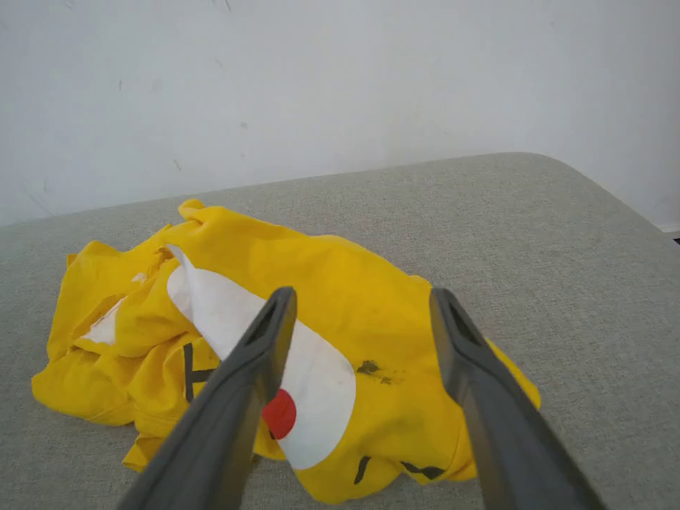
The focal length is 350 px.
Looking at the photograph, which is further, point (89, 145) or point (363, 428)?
point (89, 145)

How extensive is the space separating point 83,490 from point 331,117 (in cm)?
51.0

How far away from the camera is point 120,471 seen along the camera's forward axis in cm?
19.6

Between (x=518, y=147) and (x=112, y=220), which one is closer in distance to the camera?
(x=112, y=220)

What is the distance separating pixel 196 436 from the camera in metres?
0.065

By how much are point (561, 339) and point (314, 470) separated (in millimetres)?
177

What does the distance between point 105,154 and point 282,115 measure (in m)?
0.288

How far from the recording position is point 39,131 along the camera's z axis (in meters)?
0.543

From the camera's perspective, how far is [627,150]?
60.1cm

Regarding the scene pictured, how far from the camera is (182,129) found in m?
0.550

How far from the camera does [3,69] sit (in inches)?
19.14

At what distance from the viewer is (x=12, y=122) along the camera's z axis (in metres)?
0.532

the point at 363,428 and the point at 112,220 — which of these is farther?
the point at 112,220

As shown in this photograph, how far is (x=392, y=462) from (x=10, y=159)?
0.726 meters

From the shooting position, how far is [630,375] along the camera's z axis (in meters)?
0.198

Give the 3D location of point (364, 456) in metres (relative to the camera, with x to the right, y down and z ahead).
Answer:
(0.011, 0.089, 0.153)

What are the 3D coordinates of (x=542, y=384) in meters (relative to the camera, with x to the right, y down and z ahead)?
(0.121, 0.077, 0.200)
